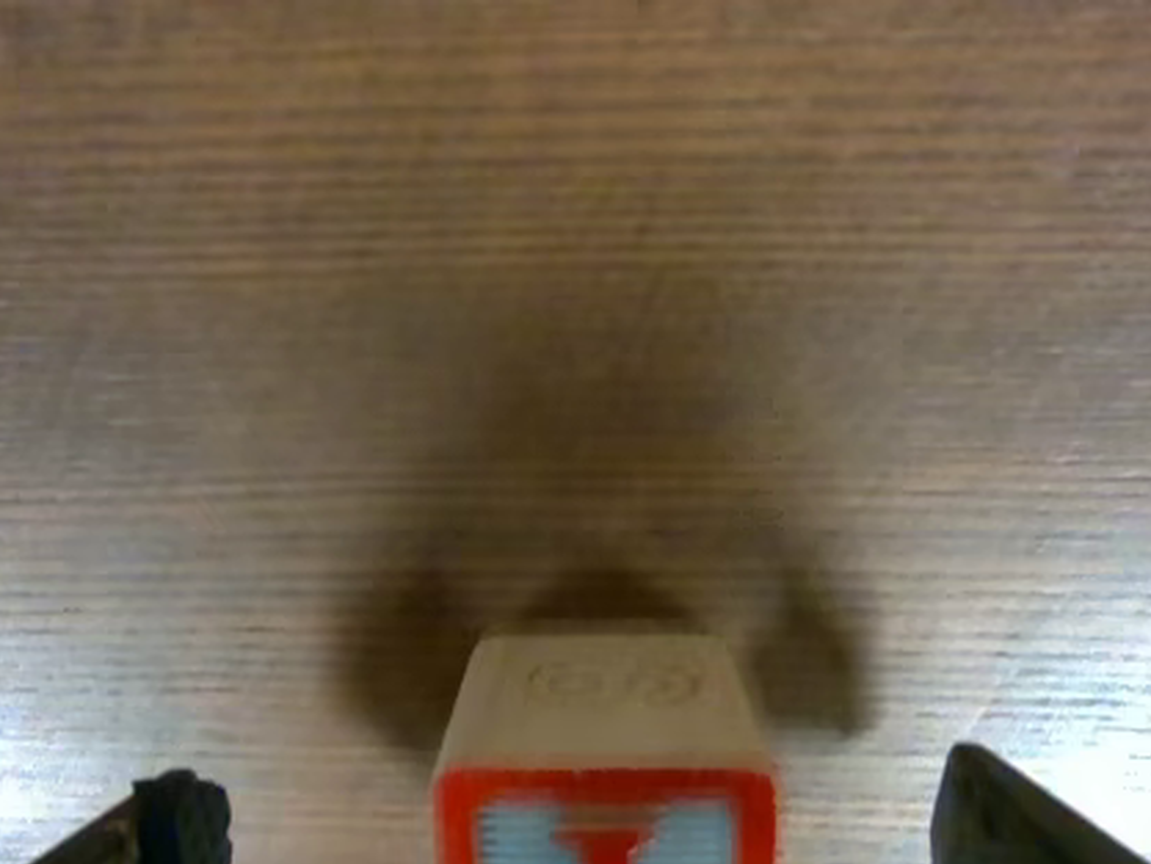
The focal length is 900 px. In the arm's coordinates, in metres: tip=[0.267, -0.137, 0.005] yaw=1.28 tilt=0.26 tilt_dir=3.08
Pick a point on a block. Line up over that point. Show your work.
Block: pixel (608, 774)
Where the gripper would land: (542, 815)
Error right in the image ≈ 0.007 m
Error up in the image ≈ 0.012 m
Image right, in the arm's axes = (cos(yaw), sin(yaw)) = (cos(1.28), sin(1.28)) = (0.287, 0.958)
Image up, in the arm's axes = (-sin(yaw), cos(yaw)) = (-0.958, 0.287)
Move = error right × image right + error up × image up = 0.007 × (0.287, 0.958) + 0.012 × (-0.958, 0.287) = (-0.009, 0.010) m
Goal = tip + move = (0.267, -0.137) + (-0.009, 0.010) = (0.258, -0.127) m
Length of the move = √((-0.009)² + 0.010²) = 0.013 m
Lined up before the move (within 0.02 m)? 0.013 < 0.02, so yes
